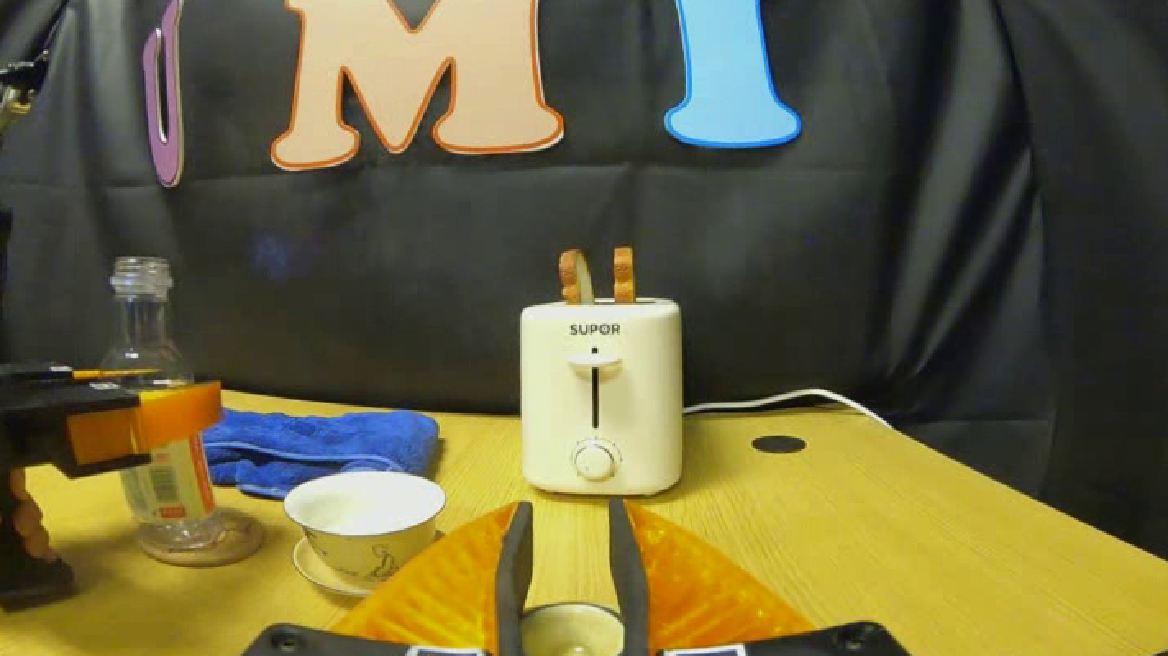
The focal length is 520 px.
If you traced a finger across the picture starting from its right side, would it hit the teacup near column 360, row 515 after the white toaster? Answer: yes
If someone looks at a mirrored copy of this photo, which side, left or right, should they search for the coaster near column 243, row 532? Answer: right
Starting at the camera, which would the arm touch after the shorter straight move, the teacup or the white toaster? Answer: the teacup
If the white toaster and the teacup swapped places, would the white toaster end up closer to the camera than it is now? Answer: yes
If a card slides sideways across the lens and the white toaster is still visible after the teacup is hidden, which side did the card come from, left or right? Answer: left
